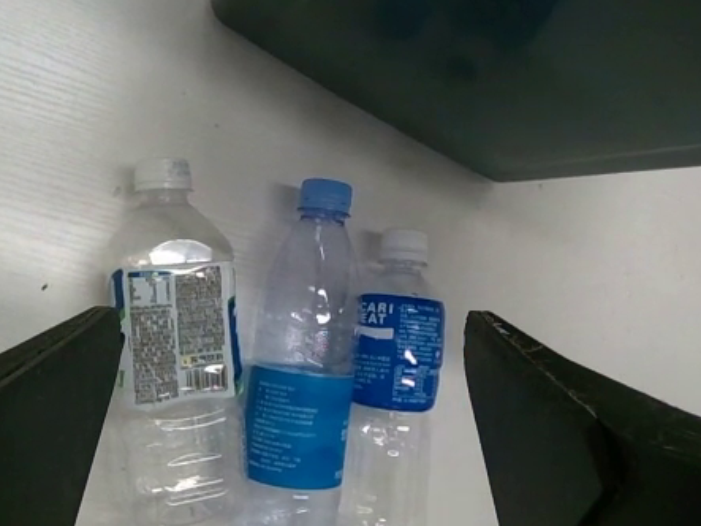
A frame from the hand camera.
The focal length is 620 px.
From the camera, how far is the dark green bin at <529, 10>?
about 26.3 cm
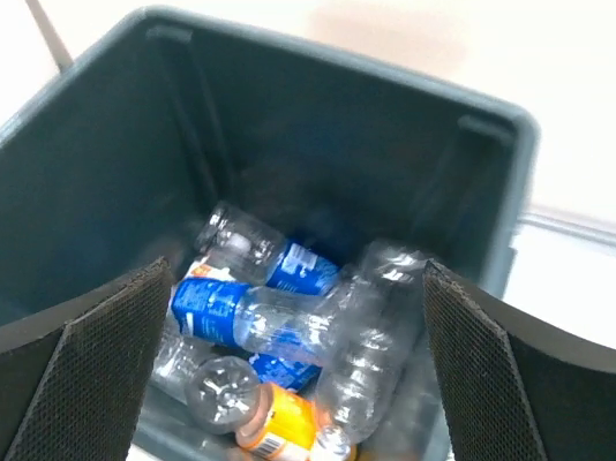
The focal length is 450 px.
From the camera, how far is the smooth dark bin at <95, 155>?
about 35.6 cm
